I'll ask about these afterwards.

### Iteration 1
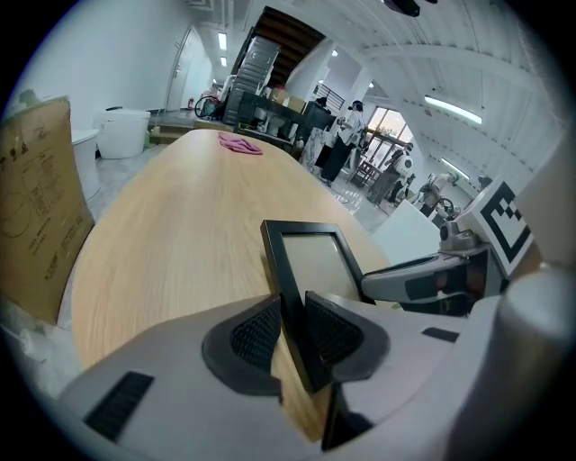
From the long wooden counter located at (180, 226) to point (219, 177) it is 15 centimetres.

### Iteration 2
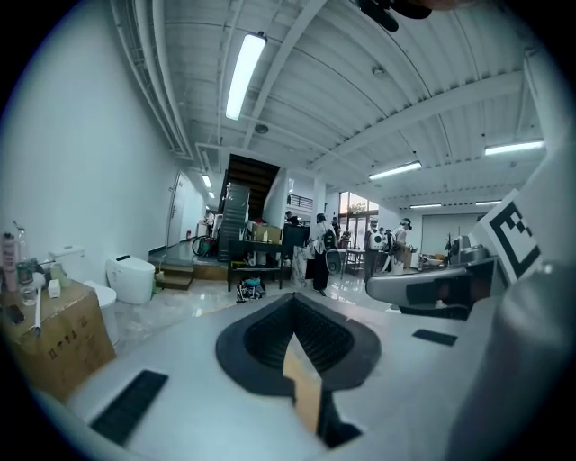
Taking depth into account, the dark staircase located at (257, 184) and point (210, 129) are 190 centimetres apart.
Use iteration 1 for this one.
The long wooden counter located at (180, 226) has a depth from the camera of 13 centimetres.
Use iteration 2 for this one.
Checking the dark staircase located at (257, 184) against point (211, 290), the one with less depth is point (211, 290).
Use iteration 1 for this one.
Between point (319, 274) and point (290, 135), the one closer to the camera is point (319, 274).
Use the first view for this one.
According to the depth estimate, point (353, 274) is 14 centimetres from the camera.
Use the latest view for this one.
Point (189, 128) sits 191 centimetres from the camera.
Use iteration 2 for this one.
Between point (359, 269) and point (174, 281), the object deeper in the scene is point (359, 269).
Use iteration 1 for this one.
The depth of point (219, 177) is 24 centimetres.
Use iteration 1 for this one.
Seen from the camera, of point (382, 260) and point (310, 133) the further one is point (310, 133).
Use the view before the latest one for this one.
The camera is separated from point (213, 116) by 206 centimetres.
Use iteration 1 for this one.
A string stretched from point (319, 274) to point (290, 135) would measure 296 centimetres.
